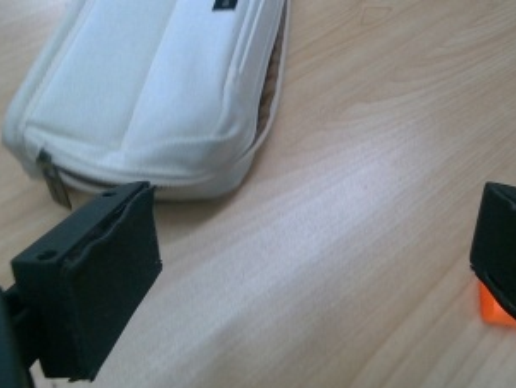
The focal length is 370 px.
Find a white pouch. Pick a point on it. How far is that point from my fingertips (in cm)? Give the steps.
Where the fingertips would meet: at (323, 230), depth ≈ 11.4 cm
White pouch: at (144, 103), depth ≈ 16.9 cm
Forward = object depth − fingertip depth = 16.9 − 11.4 = 5.5 cm
Right of the fingertips ≈ -7.7 cm
Down from the fingertips ≈ -5.4 cm
Total distance = √(forward² + right² + down²) = √(5.5² + (-7.7)² + (-5.4)²) = 10.9 cm
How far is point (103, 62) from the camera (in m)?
0.18
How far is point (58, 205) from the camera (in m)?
0.18
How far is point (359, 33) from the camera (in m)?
0.26
